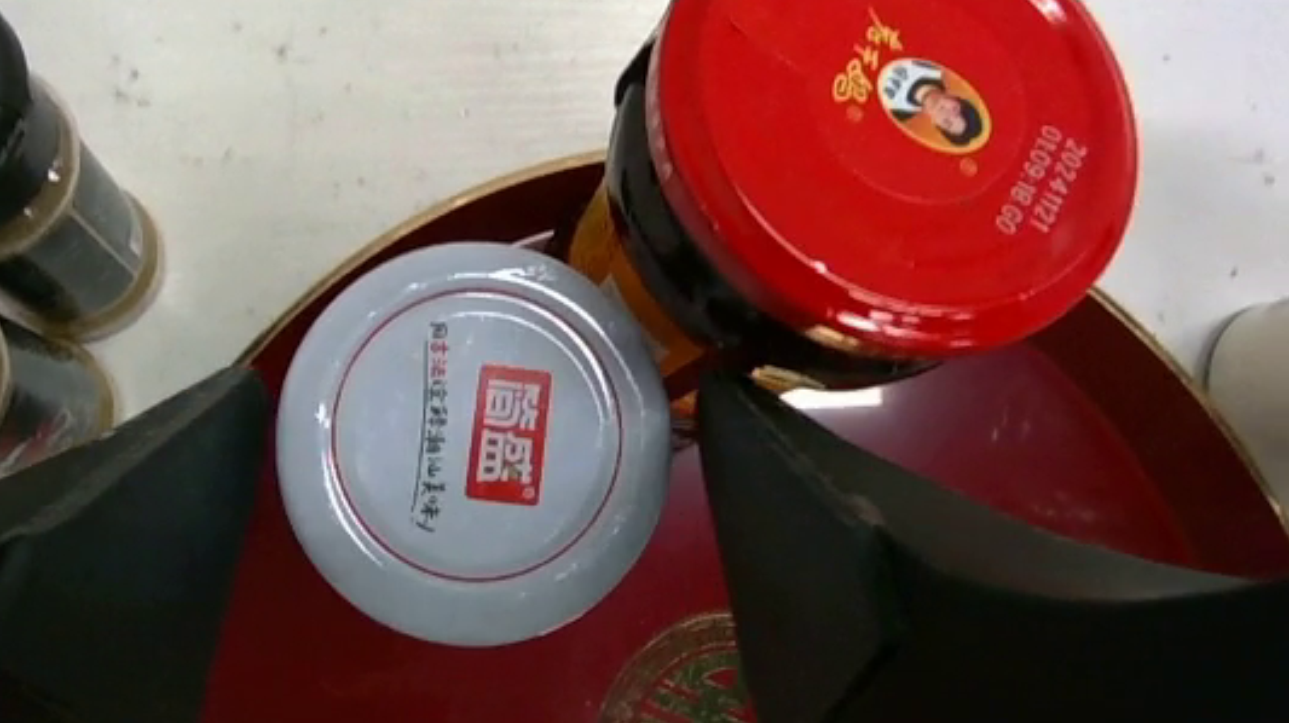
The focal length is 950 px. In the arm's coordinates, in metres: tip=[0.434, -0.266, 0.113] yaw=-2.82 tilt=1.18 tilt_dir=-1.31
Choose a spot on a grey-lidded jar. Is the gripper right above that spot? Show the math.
Grey-lidded jar: at (472, 438)
Going straight down, the gripper lands at: (476, 391)
Gap right in the image ≈ -0.002 m
Gap up in the image ≈ -0.008 m
Image right, in the arm's axes = (cos(yaw), sin(yaw)) = (cos(-2.82), sin(-2.82)) = (-0.949, -0.316)
Image up, in the arm's axes = (-sin(yaw), cos(yaw)) = (0.316, -0.949)
Move = gap right × image right + gap up × image up = -0.002 × (-0.949, -0.316) + (-0.008) × (0.316, -0.949) = (-0.001, 0.008) m
New position = tip + move = (0.434, -0.266) + (-0.001, 0.008) = (0.433, -0.258) m
Length of the move = √((-0.001)² + 0.008²) = 0.008 m
Lined up (within 0.02 m)? 0.008 < 0.02, so yes
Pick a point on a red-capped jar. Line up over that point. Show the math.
Red-capped jar: at (888, 117)
Going straight down, the gripper lands at: (476, 391)
Gap right in the image ≈ 0.046 m
Gap up in the image ≈ 0.028 m
Image right, in the arm's axes = (cos(yaw), sin(yaw)) = (cos(-2.82), sin(-2.82)) = (-0.949, -0.316)
Image up, in the arm's axes = (-sin(yaw), cos(yaw)) = (0.316, -0.949)
Move = gap right × image right + gap up × image up = 0.046 × (-0.949, -0.316) + 0.028 × (0.316, -0.949) = (-0.035, -0.041) m
New position = tip + move = (0.434, -0.266) + (-0.035, -0.041) = (0.399, -0.307) m
Length of the move = √((-0.035)² + (-0.041)²) = 0.054 m
Lined up before the move (within 0.02 m)? 0.054 ≥ 0.02, so no
